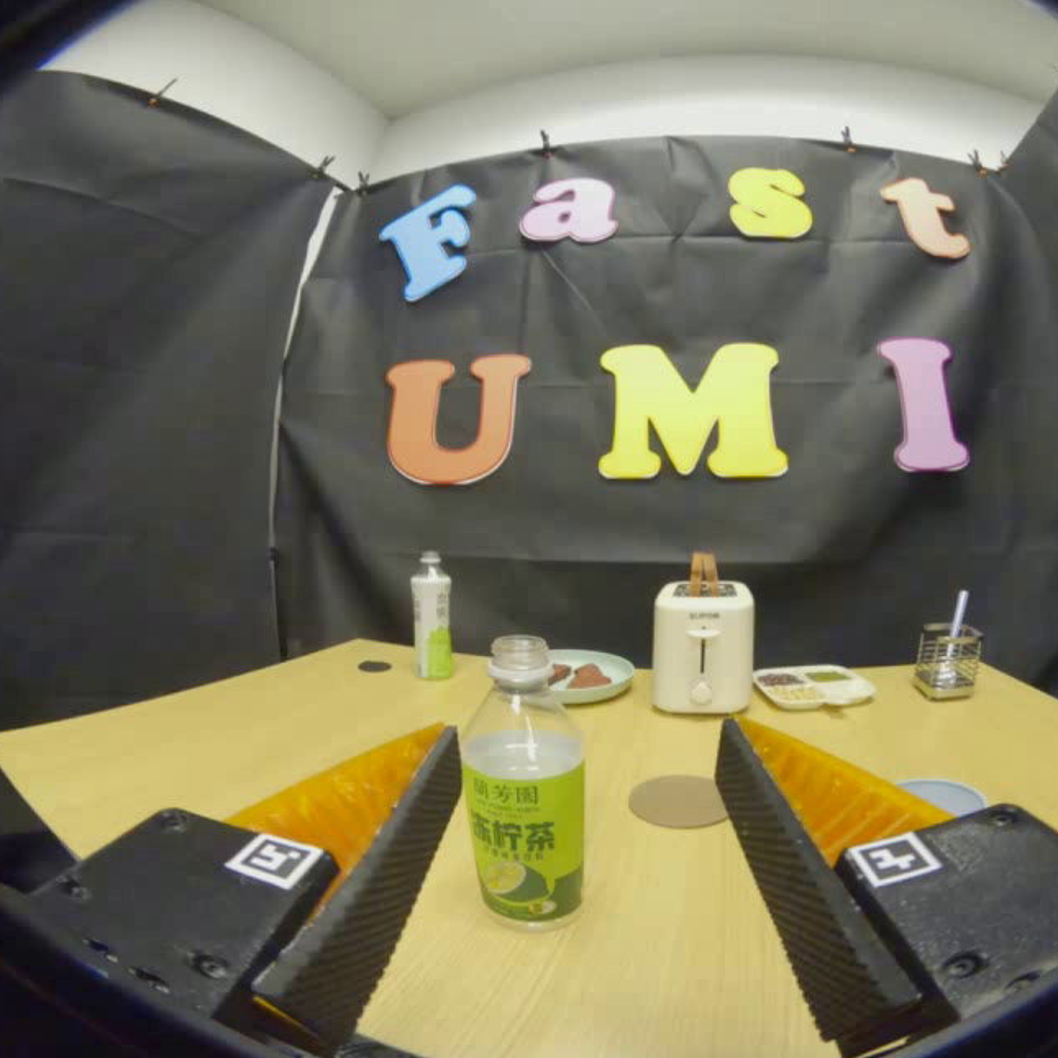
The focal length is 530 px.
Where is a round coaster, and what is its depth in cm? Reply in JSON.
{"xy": [679, 804], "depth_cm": 36.4}
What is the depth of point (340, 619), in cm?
99.8
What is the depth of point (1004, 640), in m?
0.772
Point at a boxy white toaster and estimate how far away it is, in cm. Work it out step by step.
Pixel: (701, 619)
Endpoints: (653, 647), (752, 647)
Size in pixels = 752 - 653 = 99 px
Actual size: about 11.8 cm
Depth = focal length * actual size / size in pixels = 530 * 11.8 / 99 = 63.2 cm
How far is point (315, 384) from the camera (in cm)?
101.2
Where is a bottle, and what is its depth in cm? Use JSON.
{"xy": [525, 775], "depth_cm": 19.9}
